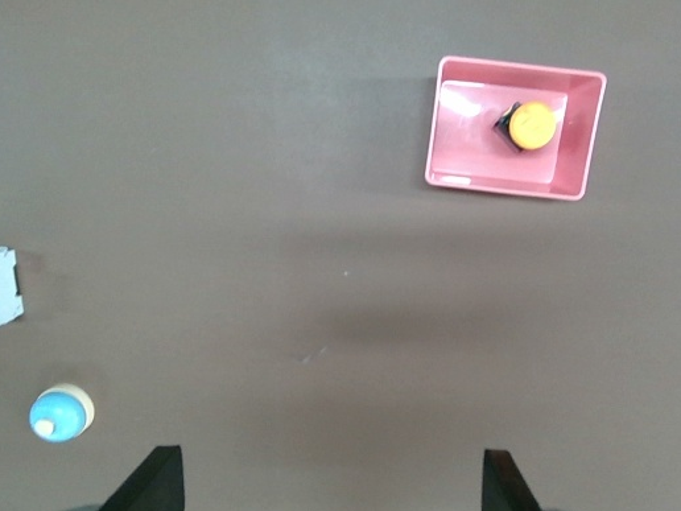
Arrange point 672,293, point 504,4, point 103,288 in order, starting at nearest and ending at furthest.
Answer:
1. point 504,4
2. point 672,293
3. point 103,288

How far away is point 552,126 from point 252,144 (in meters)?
0.290

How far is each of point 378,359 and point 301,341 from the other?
88 mm

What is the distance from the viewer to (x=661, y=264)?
0.519 m

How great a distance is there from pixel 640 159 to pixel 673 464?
357mm

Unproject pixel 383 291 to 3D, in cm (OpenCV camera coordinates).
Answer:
(4.7, 3.9, 55.1)

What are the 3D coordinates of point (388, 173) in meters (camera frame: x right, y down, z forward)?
(0.050, -0.084, 0.527)

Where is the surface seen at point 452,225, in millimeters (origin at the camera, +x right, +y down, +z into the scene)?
(117, -32, 531)

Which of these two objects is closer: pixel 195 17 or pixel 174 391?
pixel 195 17

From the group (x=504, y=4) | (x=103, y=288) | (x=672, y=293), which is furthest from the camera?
(x=103, y=288)

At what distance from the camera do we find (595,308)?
53.4 centimetres

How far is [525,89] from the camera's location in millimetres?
498

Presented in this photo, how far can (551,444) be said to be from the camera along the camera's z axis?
0.568 metres

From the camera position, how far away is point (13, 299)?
22.89 inches

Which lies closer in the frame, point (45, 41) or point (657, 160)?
point (657, 160)

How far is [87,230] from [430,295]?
37.8 centimetres

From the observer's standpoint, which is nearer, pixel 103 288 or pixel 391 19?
pixel 391 19

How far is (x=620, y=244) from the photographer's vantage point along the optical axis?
0.519 metres

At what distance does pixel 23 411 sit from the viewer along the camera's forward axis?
2.036 ft

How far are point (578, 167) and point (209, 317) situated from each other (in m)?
0.411

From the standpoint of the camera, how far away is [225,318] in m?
0.574

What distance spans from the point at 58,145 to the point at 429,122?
0.386 meters

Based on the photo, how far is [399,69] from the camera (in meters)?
0.506
